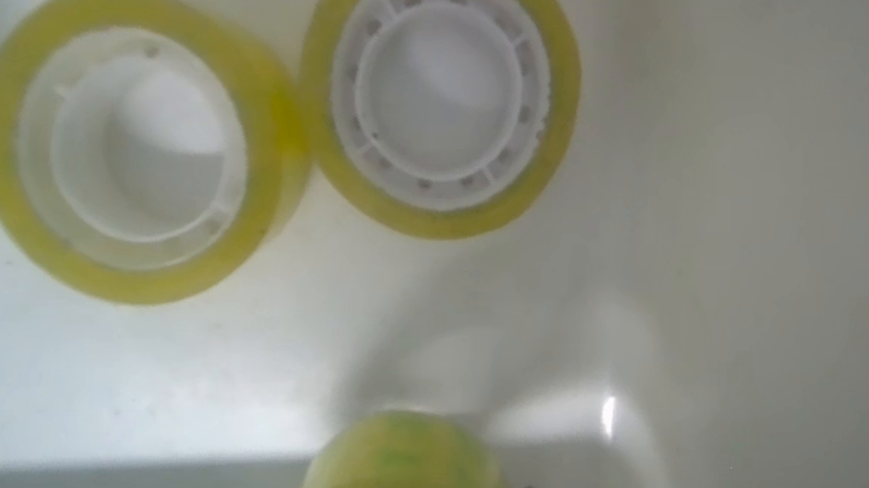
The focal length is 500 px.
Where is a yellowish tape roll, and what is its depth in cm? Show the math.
Position in the image: (109, 38)
Endpoints: (74, 287), (200, 11)
Size in the image = √((200 - 74)² + (287 - 11)²) = 303 px
Physical size ≈ 4.7 cm
Depth = focal length × physical size / size in the image = 500 × 4.7 / 303 = 7.8 cm
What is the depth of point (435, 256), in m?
0.105
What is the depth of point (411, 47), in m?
0.095
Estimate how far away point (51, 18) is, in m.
0.075
